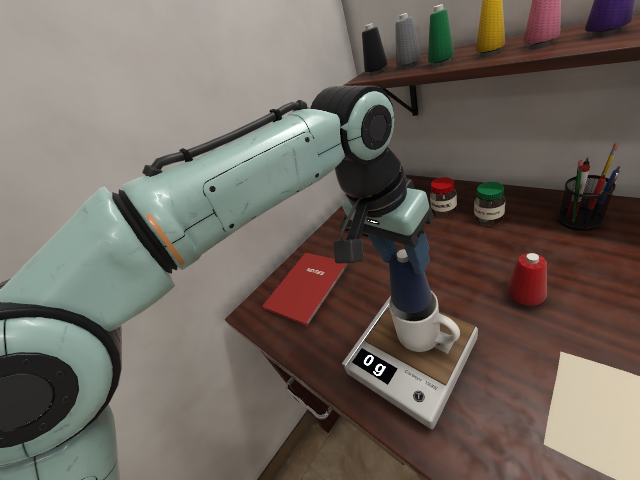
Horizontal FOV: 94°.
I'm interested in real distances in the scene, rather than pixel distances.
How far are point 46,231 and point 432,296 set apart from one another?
682 millimetres

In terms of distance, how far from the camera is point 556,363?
498 millimetres

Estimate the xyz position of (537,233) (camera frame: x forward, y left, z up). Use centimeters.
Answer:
(71.3, -51.7, 1.5)

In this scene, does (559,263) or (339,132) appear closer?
(339,132)

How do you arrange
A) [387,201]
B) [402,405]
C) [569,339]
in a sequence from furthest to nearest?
[569,339] → [402,405] → [387,201]

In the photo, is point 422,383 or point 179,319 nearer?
point 422,383

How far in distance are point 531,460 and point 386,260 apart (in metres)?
0.34

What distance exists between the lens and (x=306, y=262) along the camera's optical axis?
86.7 centimetres

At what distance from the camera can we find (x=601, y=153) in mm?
728

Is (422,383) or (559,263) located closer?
(422,383)

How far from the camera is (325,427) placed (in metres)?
1.23

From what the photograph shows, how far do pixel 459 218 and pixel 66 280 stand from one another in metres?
0.85

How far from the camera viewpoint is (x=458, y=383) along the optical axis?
0.52 meters

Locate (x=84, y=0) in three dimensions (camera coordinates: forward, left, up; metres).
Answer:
(0.494, 0.389, 0.395)

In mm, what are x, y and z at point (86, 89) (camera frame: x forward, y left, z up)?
(522, 407, 262)

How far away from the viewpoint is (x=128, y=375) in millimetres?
690

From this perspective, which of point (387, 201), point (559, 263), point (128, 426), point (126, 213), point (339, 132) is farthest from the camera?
point (128, 426)

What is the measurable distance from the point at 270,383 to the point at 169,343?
1.466ft

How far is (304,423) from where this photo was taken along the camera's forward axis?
1260 mm

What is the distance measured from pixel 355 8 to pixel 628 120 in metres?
0.74

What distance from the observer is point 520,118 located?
0.79m

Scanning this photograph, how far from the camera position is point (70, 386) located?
16.7 cm

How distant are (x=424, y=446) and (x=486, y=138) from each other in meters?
0.81
